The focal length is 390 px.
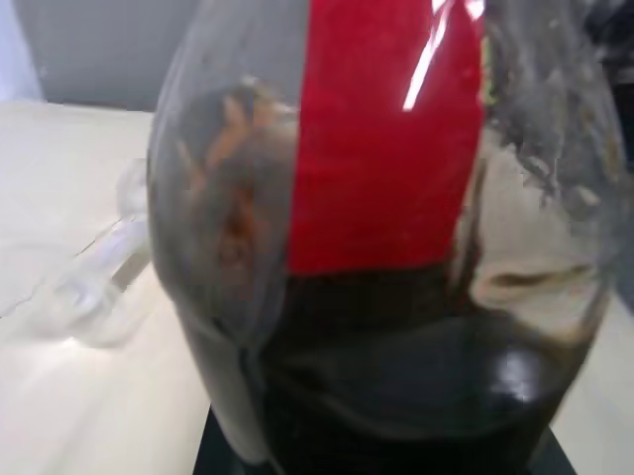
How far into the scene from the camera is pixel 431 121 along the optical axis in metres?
0.100

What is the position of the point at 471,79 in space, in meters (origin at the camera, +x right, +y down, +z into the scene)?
(0.044, -0.045, 0.110)

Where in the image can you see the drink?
[396, 397]

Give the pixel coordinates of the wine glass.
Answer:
[94,298]

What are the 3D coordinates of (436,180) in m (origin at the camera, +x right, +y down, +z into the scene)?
(0.031, -0.015, 0.100)

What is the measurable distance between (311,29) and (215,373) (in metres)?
0.093

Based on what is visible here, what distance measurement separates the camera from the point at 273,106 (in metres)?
0.109

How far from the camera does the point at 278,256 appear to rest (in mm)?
101

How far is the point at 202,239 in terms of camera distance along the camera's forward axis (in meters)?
0.120

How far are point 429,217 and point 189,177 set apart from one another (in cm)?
7.9

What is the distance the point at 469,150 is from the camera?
11.0 centimetres

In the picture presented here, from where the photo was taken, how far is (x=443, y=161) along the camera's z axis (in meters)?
0.102

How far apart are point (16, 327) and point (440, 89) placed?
9.26 inches

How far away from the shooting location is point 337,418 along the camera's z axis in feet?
0.298

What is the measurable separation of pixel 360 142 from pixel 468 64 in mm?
44

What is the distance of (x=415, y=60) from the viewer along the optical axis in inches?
3.78
